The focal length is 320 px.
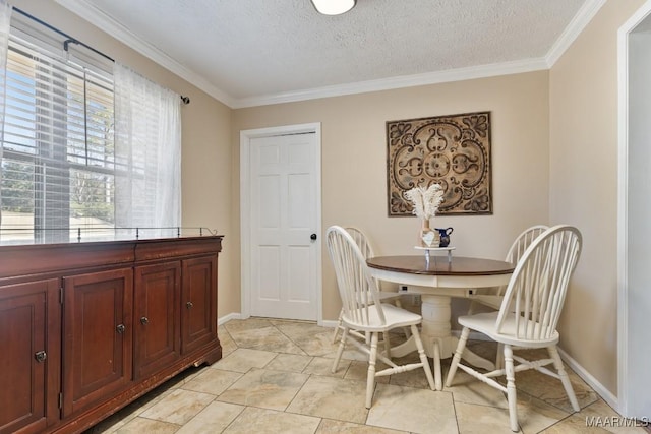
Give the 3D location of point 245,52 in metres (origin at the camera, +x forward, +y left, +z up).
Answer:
(2.60, 0.64, 1.32)

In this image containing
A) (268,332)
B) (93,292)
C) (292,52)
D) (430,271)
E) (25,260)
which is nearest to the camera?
(25,260)

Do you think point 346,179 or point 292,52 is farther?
point 346,179

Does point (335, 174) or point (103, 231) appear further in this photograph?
point (335, 174)

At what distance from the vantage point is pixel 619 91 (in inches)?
68.7

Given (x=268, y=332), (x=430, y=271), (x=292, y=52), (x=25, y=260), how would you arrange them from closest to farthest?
(x=25, y=260) → (x=430, y=271) → (x=292, y=52) → (x=268, y=332)

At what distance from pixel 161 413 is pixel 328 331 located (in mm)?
1645

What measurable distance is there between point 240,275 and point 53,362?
2190 mm

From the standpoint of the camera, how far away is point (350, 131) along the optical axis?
3238mm

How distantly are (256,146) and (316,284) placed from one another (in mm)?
1641

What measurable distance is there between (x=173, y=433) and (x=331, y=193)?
2.28 meters

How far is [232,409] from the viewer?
71.4 inches

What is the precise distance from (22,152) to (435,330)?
2.70m

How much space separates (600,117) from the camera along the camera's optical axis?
1952mm

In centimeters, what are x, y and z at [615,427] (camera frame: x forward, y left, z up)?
(162, -145, -105)

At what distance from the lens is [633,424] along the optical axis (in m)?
1.64

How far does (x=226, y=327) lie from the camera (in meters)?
3.26

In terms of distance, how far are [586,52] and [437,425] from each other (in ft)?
8.15

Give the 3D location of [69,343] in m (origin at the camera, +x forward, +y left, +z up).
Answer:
(1.47, 1.16, -0.57)

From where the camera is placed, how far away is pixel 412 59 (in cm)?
273

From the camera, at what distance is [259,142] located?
3596 mm

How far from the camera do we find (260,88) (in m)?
3.30

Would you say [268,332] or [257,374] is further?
[268,332]
